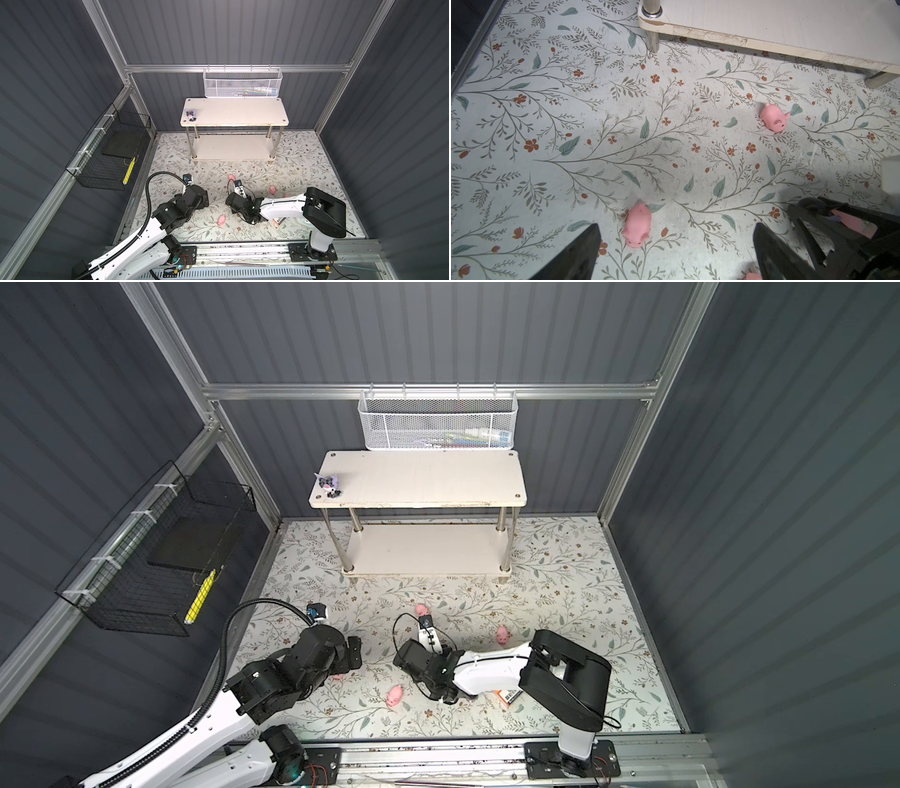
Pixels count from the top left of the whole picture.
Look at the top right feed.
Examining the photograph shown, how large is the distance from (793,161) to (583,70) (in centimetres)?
38.0

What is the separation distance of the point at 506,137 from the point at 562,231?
0.490 ft

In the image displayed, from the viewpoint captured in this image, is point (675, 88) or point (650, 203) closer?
point (650, 203)

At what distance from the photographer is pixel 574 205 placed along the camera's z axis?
0.701 ft

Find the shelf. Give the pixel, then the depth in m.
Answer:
[770,20], 0.266 m

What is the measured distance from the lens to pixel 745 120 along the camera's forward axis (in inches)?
11.06

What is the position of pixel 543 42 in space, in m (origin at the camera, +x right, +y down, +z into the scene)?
(-0.229, -0.158, 0.283)

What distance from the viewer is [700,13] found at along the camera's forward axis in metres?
0.25

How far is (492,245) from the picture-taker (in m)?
0.19

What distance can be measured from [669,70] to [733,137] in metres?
0.16

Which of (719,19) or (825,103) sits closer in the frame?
(719,19)

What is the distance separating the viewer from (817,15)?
28.4 cm

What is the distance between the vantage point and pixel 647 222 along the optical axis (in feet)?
0.65

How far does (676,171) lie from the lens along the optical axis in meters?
0.24

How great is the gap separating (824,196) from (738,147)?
153 millimetres

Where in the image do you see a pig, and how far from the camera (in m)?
[637, 227], 0.192 m

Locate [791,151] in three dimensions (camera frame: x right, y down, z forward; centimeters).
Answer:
(19.6, 1.8, 27.2)

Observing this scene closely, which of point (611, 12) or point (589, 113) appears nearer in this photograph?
point (589, 113)

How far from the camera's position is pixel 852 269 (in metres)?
0.15
